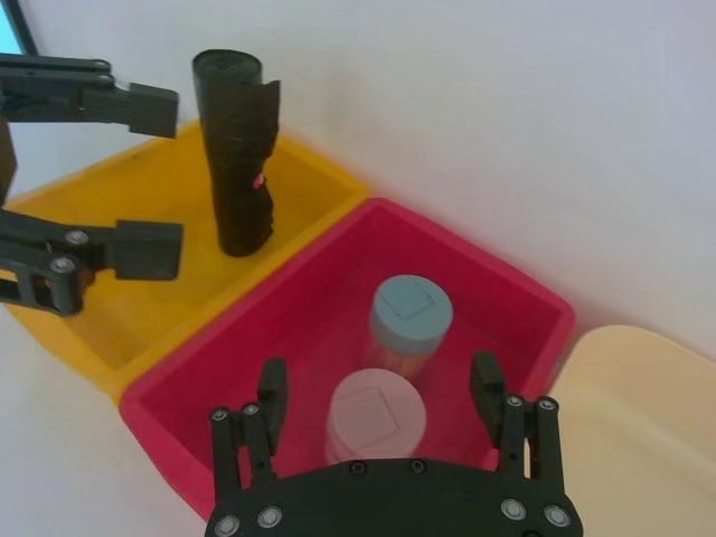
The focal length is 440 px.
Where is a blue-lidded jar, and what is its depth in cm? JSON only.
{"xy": [411, 317], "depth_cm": 27.0}
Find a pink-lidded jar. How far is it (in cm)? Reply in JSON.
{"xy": [377, 417], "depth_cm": 23.1}
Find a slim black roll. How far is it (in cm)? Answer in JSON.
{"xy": [236, 157], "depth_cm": 31.3}
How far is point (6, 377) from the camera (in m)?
0.309
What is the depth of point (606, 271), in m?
0.307
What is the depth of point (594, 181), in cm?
27.9
